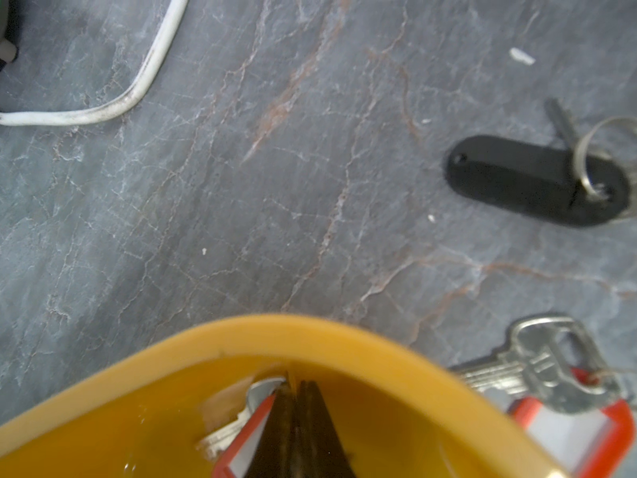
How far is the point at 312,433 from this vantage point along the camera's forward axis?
2.72 inches

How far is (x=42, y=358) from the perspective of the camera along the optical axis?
13.6 centimetres

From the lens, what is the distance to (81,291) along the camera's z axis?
136 millimetres

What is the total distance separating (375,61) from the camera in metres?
0.116

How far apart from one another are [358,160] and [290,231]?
1.54 inches

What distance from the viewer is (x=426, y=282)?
0.328 feet

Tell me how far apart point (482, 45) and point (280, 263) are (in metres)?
0.111

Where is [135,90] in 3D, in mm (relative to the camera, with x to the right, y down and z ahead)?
(-100, -76, 138)

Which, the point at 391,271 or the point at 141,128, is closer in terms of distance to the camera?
the point at 391,271

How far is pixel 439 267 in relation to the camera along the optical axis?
0.100 metres

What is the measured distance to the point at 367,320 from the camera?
0.336 feet

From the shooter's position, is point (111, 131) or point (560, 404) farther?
point (111, 131)

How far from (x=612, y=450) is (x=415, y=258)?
0.229ft

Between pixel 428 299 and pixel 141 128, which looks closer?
pixel 428 299

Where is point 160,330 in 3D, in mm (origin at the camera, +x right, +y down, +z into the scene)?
(-76, 41, 122)

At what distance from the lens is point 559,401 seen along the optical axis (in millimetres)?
87

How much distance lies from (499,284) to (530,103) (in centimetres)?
6.1

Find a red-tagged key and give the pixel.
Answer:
[243,438]
